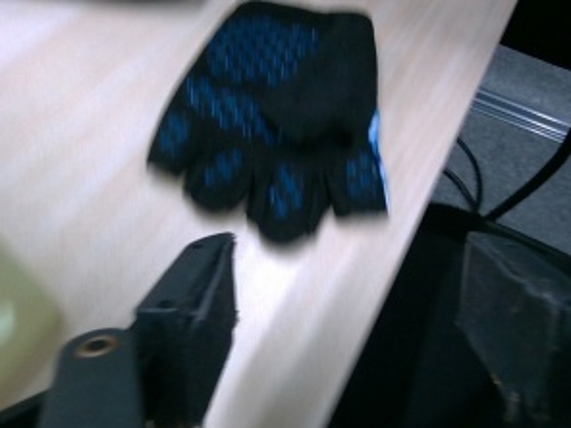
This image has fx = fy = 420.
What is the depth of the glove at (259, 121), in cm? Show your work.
Physical span ~ 8.6 cm
Edges: (161, 121), (377, 121)
Apparent span = 377 - 161 = 216 px
Depth = focal length * physical span / apparent span = 420 * 8.6 / 216 = 16.7 cm
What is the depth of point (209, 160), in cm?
15.6
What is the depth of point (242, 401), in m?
0.12
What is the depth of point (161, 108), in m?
0.18
